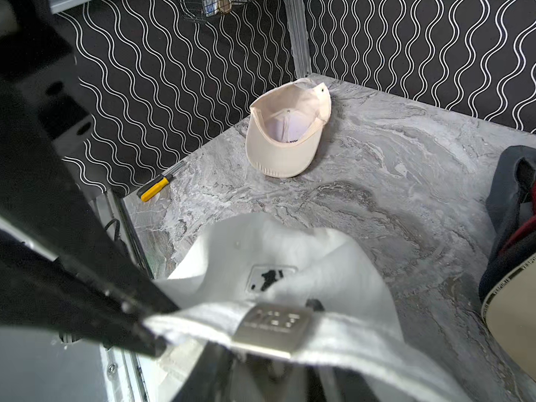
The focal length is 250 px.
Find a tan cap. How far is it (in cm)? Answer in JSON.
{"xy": [291, 112], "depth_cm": 74.5}
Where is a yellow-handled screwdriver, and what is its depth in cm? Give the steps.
Location: (148, 191)
Edges: (140, 197), (183, 161)
Apparent size = √((183 - 140)² + (197 - 161)²) = 56 px
Real size ≈ 14.2 cm
Distance from the camera = focal length × real size / apparent size = 250 × 14.2 / 56 = 63.4 cm
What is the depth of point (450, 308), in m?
0.340
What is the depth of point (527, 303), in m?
0.250
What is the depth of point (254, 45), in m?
0.823
